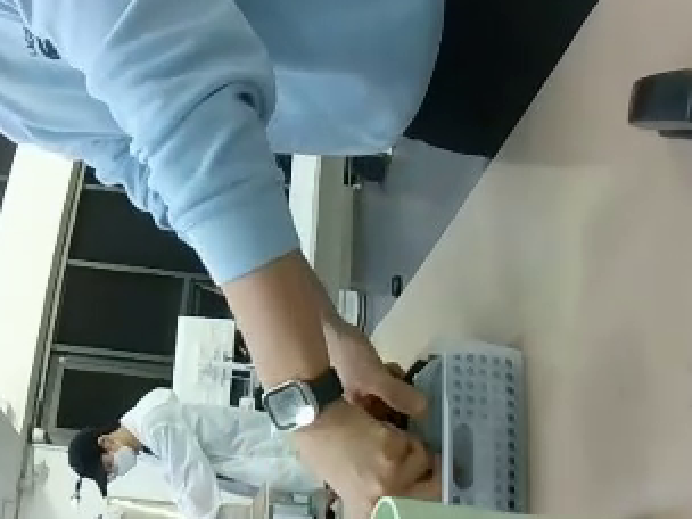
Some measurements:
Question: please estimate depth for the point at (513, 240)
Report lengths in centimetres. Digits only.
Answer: 73.9

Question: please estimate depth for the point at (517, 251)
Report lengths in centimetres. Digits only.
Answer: 72.7

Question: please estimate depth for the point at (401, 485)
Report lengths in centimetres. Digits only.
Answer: 63.6

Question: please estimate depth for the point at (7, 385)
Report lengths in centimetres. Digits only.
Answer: 518.0

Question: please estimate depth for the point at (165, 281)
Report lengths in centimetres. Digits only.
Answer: 615.5

